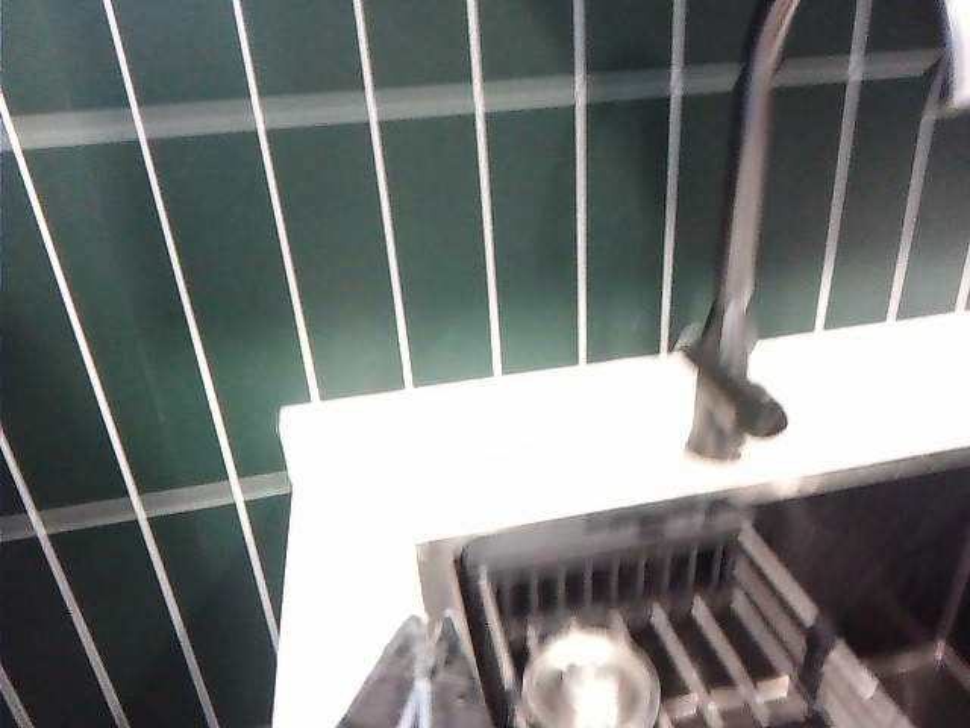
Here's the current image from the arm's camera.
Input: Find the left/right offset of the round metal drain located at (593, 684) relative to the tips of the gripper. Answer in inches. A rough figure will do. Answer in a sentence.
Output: The side offset from the fingertips to the round metal drain located at (593, 684) works out to 3 inches to the right.
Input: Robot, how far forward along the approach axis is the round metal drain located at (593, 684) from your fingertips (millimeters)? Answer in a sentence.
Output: In the gripper's forward direction, the gap from the tips to the round metal drain located at (593, 684) measures 221 millimeters.
